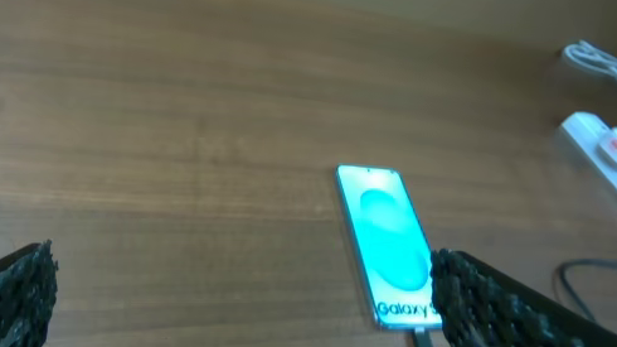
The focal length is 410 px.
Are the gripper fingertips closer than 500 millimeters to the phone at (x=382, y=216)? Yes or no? yes
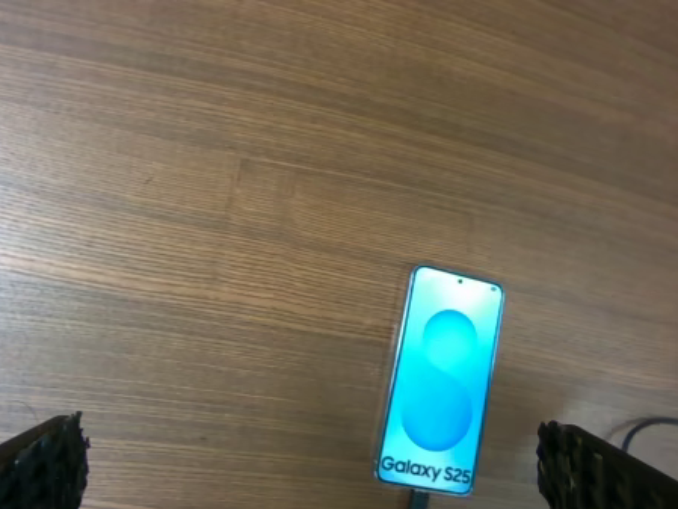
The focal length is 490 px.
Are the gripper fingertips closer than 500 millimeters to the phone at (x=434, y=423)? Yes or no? yes
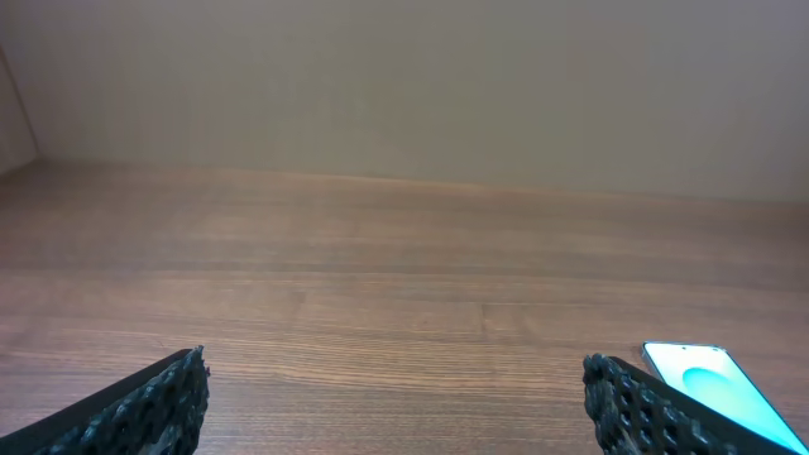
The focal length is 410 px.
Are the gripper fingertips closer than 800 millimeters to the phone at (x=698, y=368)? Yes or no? yes
